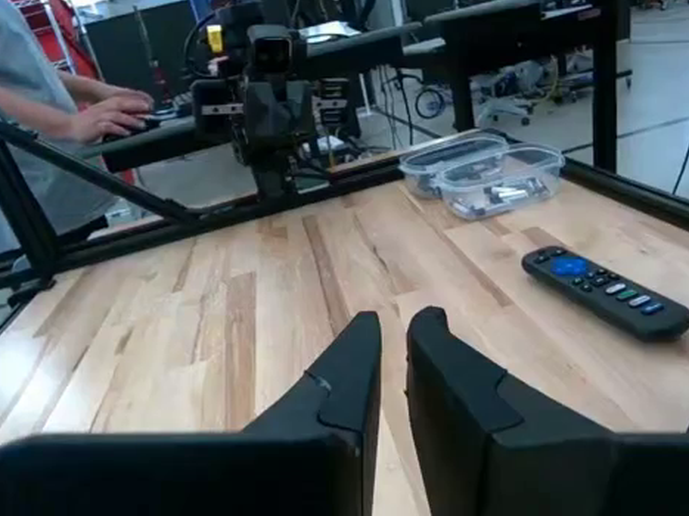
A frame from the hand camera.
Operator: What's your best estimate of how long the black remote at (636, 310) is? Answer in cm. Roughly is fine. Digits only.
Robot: 14
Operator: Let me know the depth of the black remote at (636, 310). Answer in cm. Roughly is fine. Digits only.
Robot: 32
